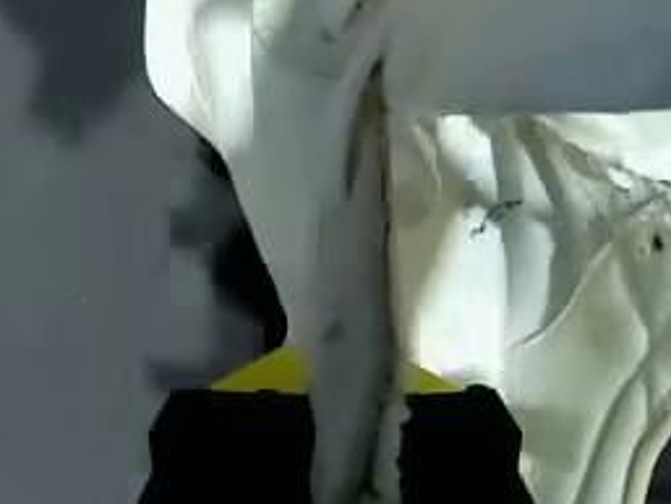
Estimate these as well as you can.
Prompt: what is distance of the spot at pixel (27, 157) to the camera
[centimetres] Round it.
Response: 23

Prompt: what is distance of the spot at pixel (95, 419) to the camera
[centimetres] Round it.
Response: 25

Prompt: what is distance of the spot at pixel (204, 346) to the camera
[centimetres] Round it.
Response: 25

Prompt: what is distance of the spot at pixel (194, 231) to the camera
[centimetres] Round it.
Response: 24

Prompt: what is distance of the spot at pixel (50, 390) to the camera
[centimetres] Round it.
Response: 25

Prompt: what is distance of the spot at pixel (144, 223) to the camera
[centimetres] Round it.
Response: 24

